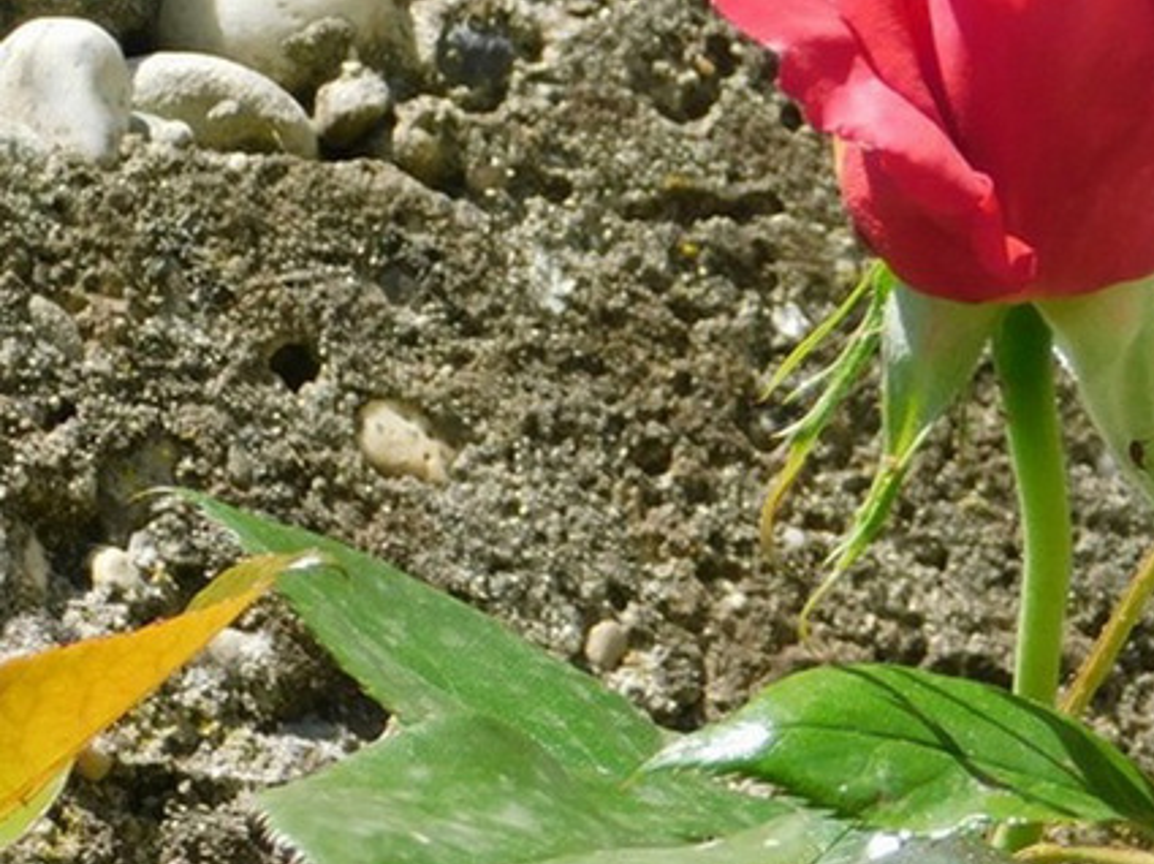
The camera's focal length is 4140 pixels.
Please tell me the depth of the rose stem seen at [1035, 501] as seen from the camera. (Unit: inches) A rough figure will do. Answer in a sentence. -> It's about 16 in away.
